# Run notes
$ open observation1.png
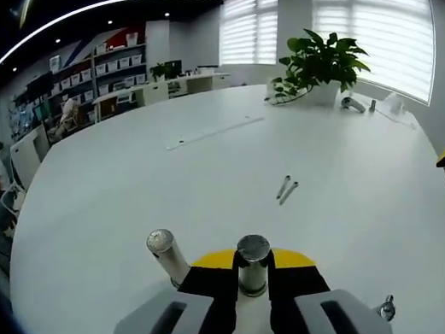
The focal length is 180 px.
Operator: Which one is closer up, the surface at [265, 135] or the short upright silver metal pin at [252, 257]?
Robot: the short upright silver metal pin at [252, 257]
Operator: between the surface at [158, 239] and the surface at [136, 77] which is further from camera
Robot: the surface at [136, 77]
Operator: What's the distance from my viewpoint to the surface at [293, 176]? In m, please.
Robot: 0.262 metres
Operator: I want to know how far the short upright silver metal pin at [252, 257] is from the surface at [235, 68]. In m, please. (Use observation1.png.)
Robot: 3.919 metres
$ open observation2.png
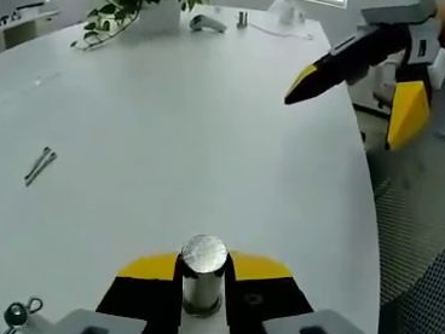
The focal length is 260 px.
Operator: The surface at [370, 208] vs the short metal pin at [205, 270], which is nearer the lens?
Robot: the short metal pin at [205, 270]
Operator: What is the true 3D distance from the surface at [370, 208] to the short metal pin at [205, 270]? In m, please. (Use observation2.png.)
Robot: 0.192 metres
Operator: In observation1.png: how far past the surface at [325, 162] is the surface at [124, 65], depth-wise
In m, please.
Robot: 3.368 metres
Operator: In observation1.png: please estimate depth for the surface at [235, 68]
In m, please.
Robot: 3.384 metres
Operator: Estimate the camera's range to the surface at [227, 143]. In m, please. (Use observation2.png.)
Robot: 0.283 metres
